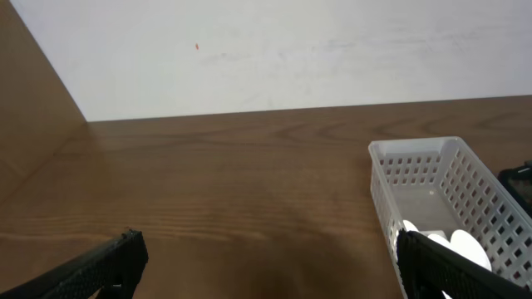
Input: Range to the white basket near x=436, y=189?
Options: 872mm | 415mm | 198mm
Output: 415mm
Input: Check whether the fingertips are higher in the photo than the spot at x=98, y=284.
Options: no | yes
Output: yes
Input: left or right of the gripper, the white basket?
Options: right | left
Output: right
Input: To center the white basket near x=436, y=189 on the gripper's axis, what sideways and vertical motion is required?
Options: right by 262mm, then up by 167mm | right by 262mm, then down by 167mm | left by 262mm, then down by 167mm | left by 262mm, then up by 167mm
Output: right by 262mm, then down by 167mm
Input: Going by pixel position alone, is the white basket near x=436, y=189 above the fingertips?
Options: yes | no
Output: yes
